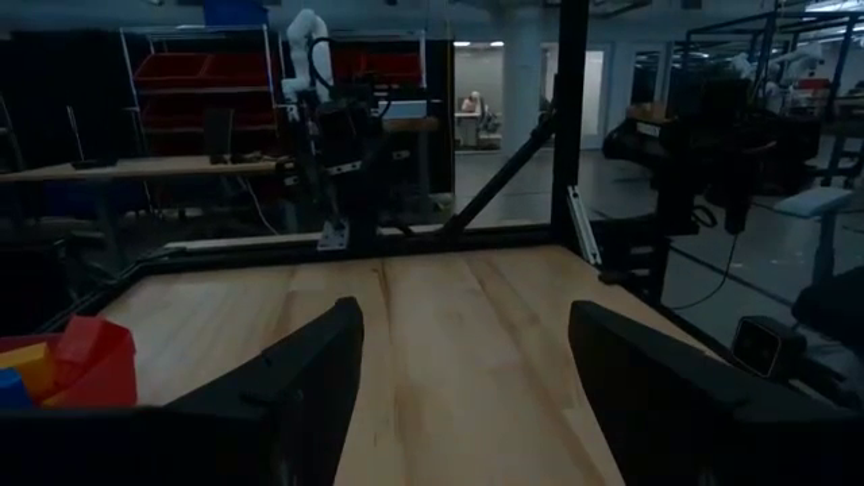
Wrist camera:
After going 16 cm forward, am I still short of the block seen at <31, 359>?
Yes.

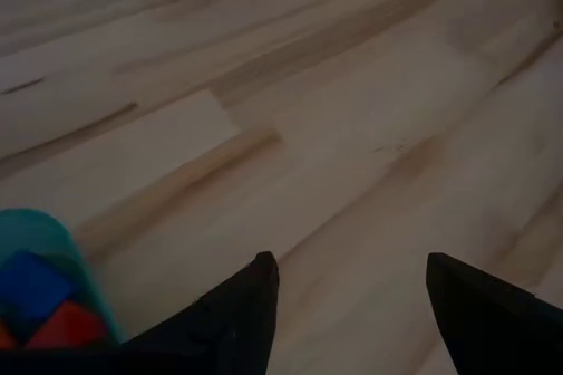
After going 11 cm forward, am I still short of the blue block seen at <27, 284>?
No.

